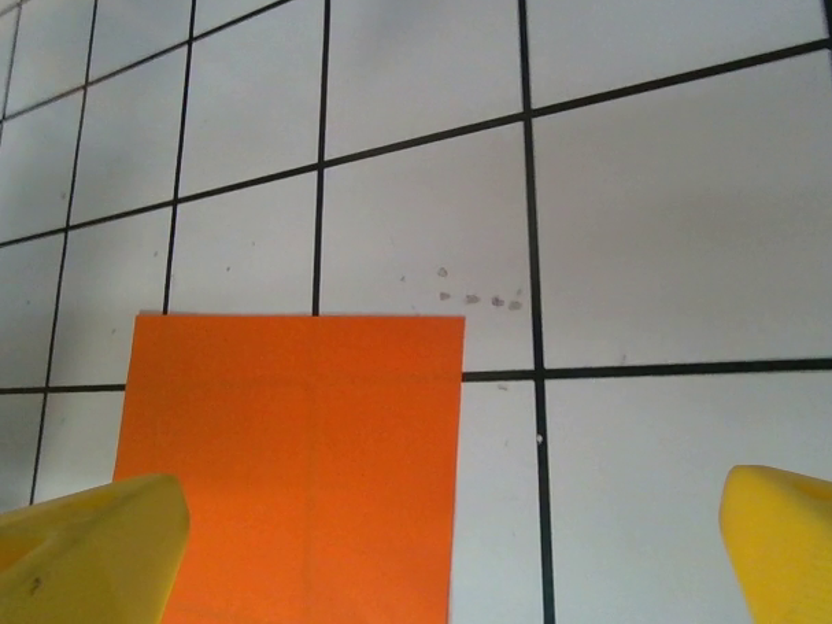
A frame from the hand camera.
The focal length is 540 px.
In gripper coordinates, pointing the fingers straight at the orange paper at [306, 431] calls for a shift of 5.9 cm to the left and 8.1 cm down.
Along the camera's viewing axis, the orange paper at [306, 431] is 23.1 cm out.
